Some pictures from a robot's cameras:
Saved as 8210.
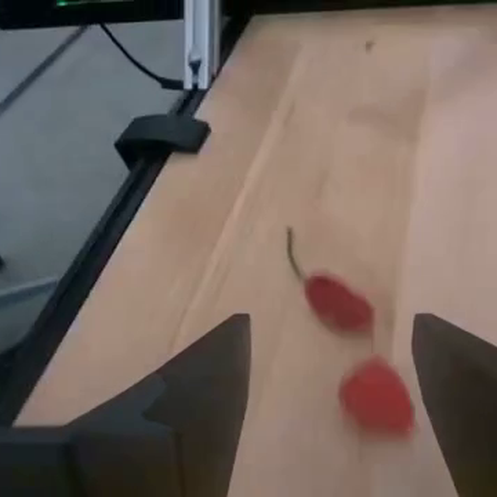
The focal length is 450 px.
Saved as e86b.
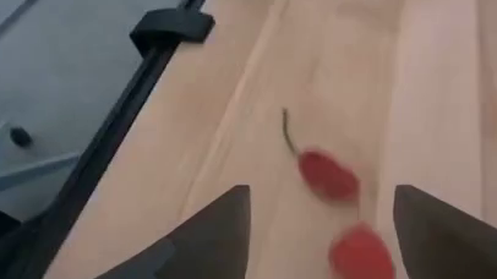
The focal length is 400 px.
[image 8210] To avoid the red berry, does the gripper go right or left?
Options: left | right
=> left
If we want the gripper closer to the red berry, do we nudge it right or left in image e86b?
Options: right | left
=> right
